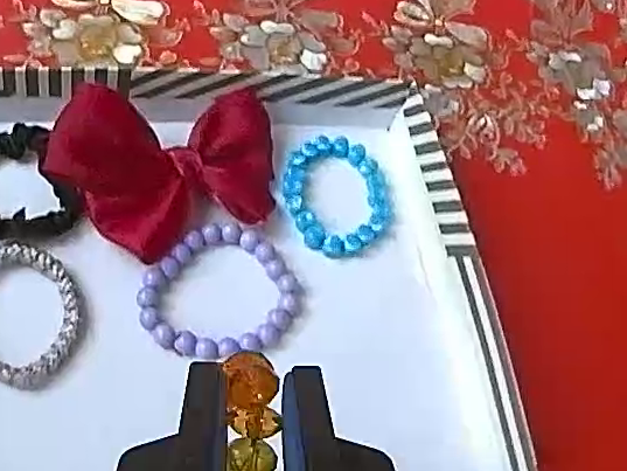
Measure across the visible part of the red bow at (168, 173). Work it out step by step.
Real size: about 10.7 cm
Edge pixels: (44, 170), (271, 177)
Size in the image = sqrt((271 - 44)^2 + (177 - 170)^2) = 227 px
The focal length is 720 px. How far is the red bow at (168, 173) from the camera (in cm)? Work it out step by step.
Distance from the camera = focal length * real size / size in the image = 720 * 10.7 / 227 = 33.9 cm
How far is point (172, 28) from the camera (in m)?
0.405
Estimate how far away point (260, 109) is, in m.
0.346
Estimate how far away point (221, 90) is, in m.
0.349
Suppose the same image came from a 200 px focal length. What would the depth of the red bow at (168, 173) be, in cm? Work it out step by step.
Distance from the camera = focal length * real size / size in the image = 200 * 10.7 / 227 = 9.4 cm
